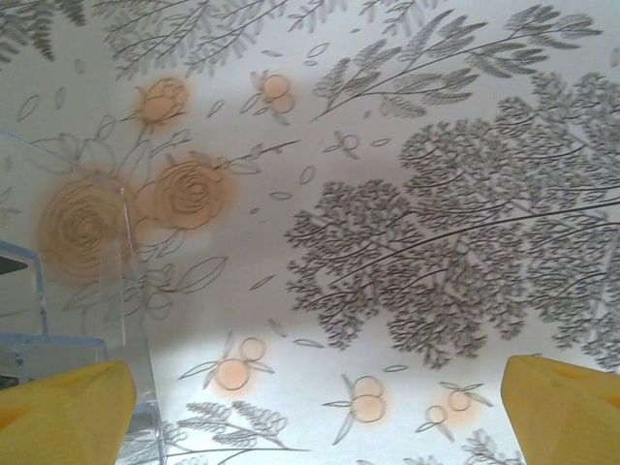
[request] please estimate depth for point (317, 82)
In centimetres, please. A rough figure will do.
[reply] about 14 cm
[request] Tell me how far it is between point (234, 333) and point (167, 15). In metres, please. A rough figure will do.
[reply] about 0.13 m
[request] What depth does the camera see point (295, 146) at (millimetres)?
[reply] about 142 mm
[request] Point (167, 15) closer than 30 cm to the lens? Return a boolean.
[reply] true
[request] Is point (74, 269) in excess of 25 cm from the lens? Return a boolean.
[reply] false
